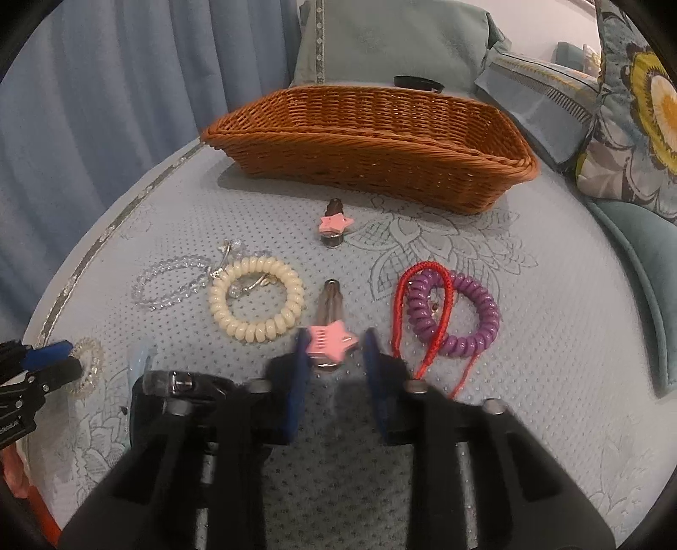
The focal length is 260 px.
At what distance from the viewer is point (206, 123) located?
0.606 m

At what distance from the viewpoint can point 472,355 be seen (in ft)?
0.384

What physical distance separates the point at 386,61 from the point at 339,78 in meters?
0.207

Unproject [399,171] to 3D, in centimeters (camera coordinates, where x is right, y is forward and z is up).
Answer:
(4.6, 17.8, 7.6)

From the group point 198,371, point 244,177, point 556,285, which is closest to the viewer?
point 198,371

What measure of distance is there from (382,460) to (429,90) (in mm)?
985

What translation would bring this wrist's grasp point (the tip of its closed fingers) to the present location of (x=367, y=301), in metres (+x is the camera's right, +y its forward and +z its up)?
(0.016, 0.016, 0.021)

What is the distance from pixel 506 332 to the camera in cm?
12.5

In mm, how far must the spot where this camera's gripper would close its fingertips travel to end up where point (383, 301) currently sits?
37

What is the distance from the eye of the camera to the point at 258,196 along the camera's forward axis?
225mm

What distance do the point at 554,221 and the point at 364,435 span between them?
0.867ft

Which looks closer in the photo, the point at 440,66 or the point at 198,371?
the point at 198,371

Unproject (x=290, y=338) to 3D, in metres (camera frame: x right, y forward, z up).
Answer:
(-0.025, 0.134, -0.034)

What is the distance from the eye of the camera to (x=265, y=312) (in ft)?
0.479

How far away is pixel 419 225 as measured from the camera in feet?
0.604

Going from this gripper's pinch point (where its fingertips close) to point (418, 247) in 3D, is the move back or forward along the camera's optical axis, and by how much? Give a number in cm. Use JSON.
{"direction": "forward", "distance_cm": 4.1}

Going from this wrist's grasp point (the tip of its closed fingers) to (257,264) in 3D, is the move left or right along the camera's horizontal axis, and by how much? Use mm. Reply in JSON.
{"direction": "left", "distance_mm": 49}

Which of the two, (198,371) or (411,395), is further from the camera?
(198,371)

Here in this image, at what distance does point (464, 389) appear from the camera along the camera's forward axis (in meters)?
0.108

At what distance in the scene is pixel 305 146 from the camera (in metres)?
0.174

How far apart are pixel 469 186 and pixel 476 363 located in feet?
0.390

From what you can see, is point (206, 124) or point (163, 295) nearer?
point (163, 295)

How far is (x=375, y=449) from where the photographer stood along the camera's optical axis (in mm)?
95

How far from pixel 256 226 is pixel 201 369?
11.7 centimetres

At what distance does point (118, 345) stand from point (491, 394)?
236 mm

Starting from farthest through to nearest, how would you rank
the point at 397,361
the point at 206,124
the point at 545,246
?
1. the point at 206,124
2. the point at 545,246
3. the point at 397,361

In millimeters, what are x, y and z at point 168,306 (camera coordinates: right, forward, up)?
(-116, 153, -22)
